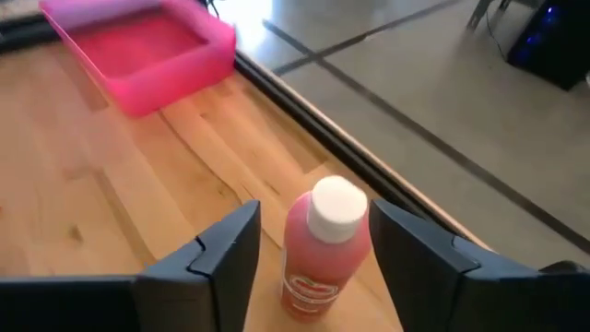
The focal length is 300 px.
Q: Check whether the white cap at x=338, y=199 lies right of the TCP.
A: yes
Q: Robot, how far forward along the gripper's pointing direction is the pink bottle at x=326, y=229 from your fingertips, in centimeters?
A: Roughly 2.8 centimeters.
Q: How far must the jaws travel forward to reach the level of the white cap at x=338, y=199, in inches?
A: About 1.3 inches along the axis.
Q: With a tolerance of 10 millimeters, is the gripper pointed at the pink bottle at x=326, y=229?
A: no
